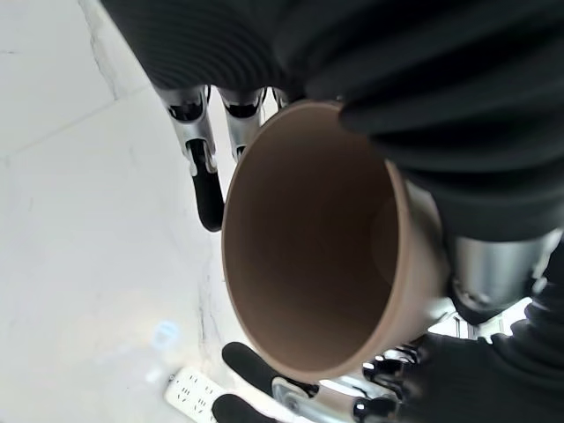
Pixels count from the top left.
Q: Along the viewing direction, how far away is the point at [144, 152]?
A: 35 cm
B: 154 cm
C: 73 cm
A: C: 73 cm
Q: Along the viewing direction, how far away is the point at [22, 333]?
A: 29 cm
B: 47 cm
C: 75 cm
A: B: 47 cm
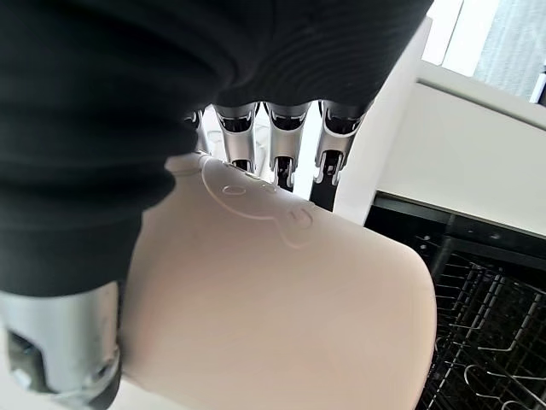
Q: Along the viewing direction, how far away is the point at [314, 260]?
A: 4 cm
B: 9 cm
A: B: 9 cm
Q: Along the viewing direction, how far away is the point at [191, 321]?
A: 21 cm
B: 34 cm
C: 13 cm
D: 8 cm
A: D: 8 cm
